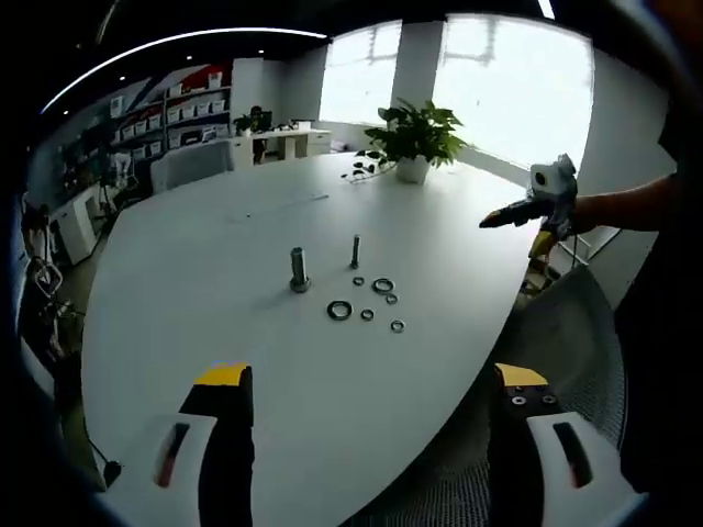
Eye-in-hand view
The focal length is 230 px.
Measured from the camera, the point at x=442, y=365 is 0.26m away.
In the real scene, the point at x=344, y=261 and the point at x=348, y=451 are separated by 0.31m, point to point.
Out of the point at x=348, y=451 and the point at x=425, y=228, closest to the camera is the point at x=348, y=451.
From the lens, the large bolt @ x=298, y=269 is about 0.32m away.
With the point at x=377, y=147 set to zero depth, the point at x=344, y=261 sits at -0.43m.
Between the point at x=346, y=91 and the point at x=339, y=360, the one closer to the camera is the point at x=339, y=360.
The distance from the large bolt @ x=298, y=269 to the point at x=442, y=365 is 0.23m.
